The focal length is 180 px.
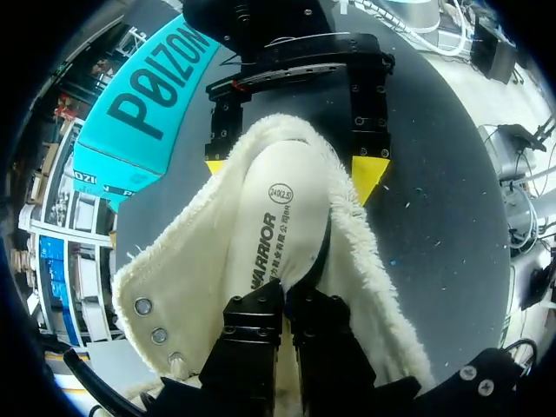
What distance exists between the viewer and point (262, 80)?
4.12 inches

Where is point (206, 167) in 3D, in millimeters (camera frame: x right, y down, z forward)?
(-88, -54, 190)

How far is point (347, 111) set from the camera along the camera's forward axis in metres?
0.131

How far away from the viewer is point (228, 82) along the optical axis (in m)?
0.104

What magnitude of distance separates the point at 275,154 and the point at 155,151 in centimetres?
20.9

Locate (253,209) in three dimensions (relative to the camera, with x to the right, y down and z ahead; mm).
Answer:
(-17, -3, 103)

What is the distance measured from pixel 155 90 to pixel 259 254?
11.31 inches

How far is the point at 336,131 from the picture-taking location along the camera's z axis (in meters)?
0.132

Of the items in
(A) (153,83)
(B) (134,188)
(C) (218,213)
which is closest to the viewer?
(C) (218,213)

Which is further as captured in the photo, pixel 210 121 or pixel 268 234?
pixel 210 121

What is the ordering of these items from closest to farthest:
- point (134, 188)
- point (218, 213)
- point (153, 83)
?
point (218, 213), point (153, 83), point (134, 188)

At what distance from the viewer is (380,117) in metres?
0.077

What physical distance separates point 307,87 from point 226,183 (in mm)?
139

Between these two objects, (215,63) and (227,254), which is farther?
(215,63)

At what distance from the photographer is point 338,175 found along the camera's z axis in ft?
0.299

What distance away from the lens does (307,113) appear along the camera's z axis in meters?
0.146

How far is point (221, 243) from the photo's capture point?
0.098 metres

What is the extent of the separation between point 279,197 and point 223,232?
1.44 inches

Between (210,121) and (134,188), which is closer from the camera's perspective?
(210,121)

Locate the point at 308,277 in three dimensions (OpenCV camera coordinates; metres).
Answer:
(0.014, 0.035, 0.097)

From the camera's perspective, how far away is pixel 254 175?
104 millimetres

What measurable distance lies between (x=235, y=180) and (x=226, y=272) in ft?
0.177

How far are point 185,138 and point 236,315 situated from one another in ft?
0.846
